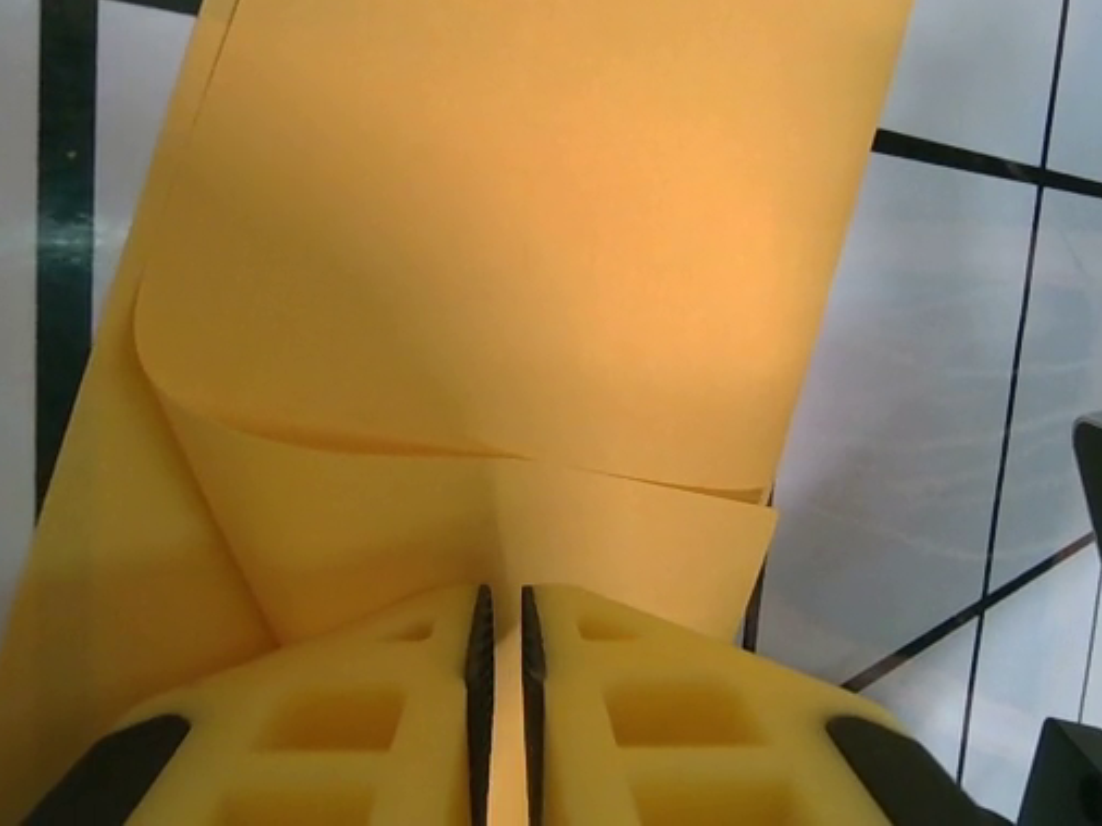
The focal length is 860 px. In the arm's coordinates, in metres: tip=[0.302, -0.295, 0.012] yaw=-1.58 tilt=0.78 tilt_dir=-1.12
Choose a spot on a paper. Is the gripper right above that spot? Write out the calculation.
Paper: at (542, 174)
Where the gripper would land: (483, 609)
Offset right in the image ≈ 0.009 m
Offset up in the image ≈ 0.048 m
Image right, in the arm's axes = (cos(yaw), sin(yaw)) = (cos(-1.58), sin(-1.58)) = (-0.009, -1.000)
Image up, in the arm's axes = (-sin(yaw), cos(yaw)) = (1.000, -0.009)
Move = offset right × image right + offset up × image up = 0.009 × (-0.009, -1.000) + 0.048 × (1.000, -0.009) = (0.048, -0.009) m
Goal = tip + move = (0.302, -0.295) + (0.048, -0.009) = (0.350, -0.304) m
Length of the move = √(0.048² + (-0.009)²) = 0.049 m
Lined up (within 0.02 m)? 0.049 ≥ 0.02, so no
